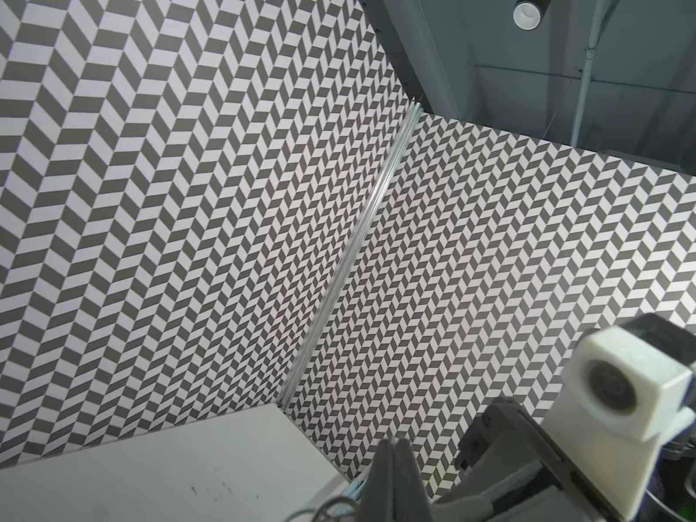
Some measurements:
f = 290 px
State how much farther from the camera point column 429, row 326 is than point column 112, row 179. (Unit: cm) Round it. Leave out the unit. 26
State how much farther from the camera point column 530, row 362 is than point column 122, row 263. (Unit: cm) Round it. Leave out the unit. 10
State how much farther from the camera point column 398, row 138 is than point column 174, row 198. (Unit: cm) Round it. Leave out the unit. 30
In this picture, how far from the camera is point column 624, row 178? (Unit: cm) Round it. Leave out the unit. 54
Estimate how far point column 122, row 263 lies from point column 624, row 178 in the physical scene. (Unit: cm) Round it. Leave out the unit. 91
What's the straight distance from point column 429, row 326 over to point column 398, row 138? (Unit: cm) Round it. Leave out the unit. 48
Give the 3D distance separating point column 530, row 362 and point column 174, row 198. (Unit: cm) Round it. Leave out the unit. 72
